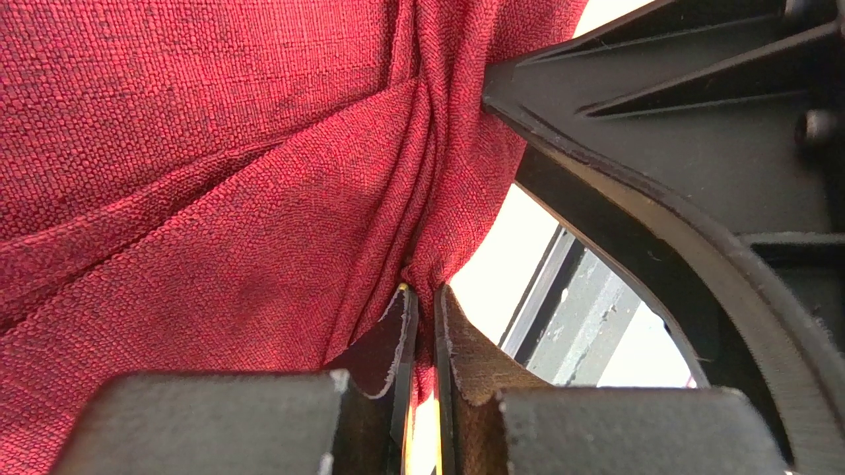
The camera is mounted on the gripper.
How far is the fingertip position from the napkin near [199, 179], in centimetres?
7.9 cm
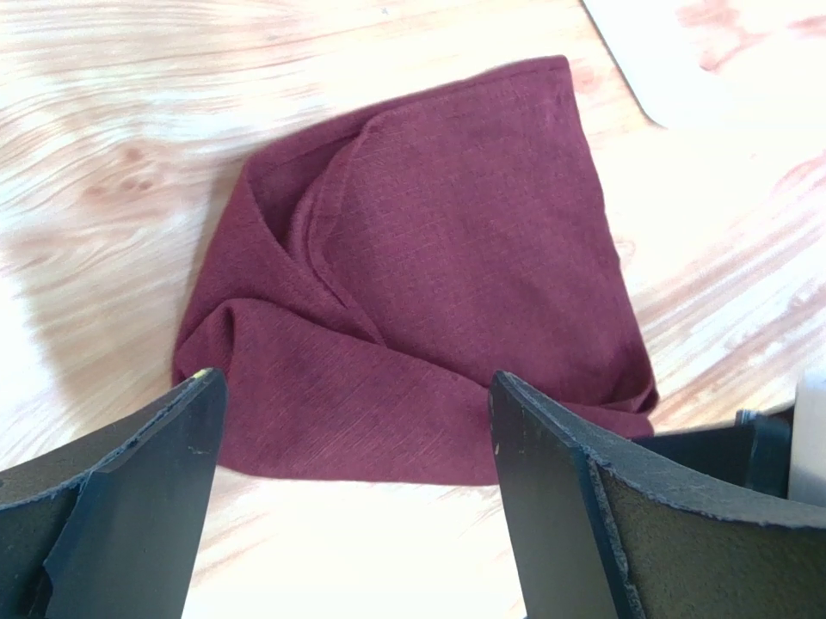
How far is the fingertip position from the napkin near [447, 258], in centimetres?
12.8 cm
